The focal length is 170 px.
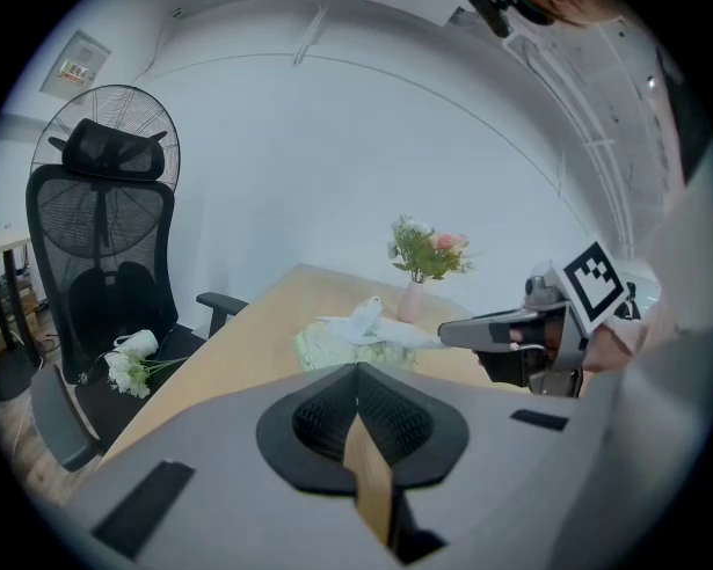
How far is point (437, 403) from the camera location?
0.062m

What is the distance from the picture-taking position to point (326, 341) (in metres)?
0.212

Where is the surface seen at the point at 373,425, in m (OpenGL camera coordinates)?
(0.010, -0.081, -0.085)

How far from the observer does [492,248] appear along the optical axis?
3.507 feet

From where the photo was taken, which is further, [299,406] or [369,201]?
[369,201]

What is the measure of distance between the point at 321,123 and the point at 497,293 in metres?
1.692

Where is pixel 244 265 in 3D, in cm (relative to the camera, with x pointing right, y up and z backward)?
(-65.0, 11.0, -90.9)

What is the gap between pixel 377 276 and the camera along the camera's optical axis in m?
1.005

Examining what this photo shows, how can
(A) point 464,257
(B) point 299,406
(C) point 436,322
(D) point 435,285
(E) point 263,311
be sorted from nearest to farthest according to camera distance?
1. (B) point 299,406
2. (E) point 263,311
3. (A) point 464,257
4. (C) point 436,322
5. (D) point 435,285

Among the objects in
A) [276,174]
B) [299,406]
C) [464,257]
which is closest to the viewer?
[299,406]

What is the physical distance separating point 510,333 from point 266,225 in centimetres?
104.8

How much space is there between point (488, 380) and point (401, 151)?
113.0 centimetres

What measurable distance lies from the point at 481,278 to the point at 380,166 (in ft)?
3.352

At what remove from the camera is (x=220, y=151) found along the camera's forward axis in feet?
2.374

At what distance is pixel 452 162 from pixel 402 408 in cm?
131.7

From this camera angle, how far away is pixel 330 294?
56.3cm

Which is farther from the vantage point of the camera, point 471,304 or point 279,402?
point 471,304

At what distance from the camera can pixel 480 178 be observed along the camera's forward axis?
940 mm

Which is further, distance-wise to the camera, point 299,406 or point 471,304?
point 471,304

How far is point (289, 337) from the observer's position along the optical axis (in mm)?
285

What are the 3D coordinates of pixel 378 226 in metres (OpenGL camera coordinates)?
(0.122, 0.326, -0.939)

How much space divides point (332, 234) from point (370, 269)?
0.289 meters

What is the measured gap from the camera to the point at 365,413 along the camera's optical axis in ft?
0.303
